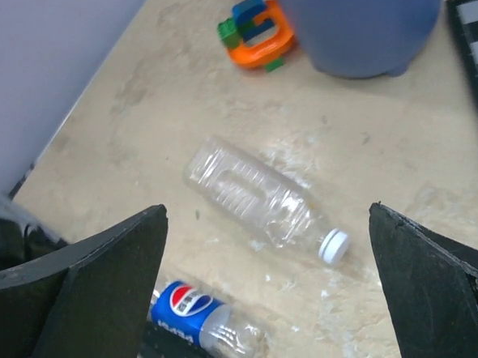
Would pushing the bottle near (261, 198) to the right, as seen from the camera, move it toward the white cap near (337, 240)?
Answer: yes
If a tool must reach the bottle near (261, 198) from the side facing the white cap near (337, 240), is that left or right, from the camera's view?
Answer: right
